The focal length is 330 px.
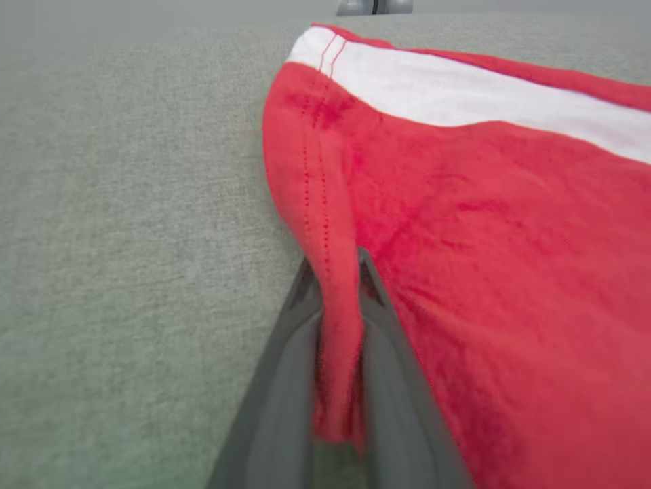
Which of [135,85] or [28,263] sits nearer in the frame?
[28,263]

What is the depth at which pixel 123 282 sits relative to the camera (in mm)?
99

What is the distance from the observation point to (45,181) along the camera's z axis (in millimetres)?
118

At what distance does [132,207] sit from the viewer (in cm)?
11.2

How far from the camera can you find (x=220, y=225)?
4.29 inches

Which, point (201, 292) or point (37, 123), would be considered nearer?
point (201, 292)

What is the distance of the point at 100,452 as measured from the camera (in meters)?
0.08

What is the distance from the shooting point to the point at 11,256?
10.4 cm

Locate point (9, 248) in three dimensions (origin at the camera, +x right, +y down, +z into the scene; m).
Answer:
(-0.098, 0.001, 0.105)

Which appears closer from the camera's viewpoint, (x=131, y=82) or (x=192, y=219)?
(x=192, y=219)

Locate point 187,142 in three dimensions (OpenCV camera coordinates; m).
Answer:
(-0.052, -0.038, 0.128)

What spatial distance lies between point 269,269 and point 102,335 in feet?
0.15

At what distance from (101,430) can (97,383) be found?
0.01 meters

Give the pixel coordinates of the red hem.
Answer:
[329, 284]

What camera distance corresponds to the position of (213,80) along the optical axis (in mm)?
149

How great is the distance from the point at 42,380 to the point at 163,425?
0.113 feet

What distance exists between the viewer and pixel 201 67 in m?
0.15

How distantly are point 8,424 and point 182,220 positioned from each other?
6.6cm
